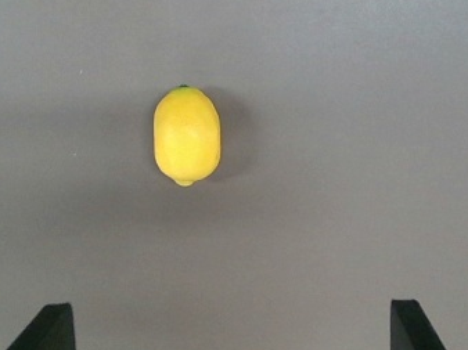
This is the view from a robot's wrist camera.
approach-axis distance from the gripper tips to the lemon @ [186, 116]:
304 millimetres.
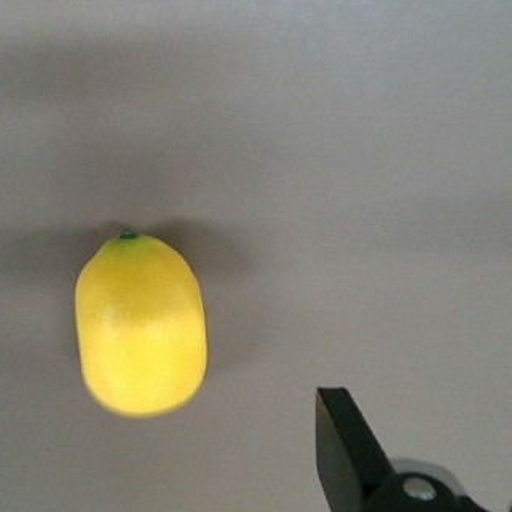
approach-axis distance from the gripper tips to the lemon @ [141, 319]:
92 millimetres.
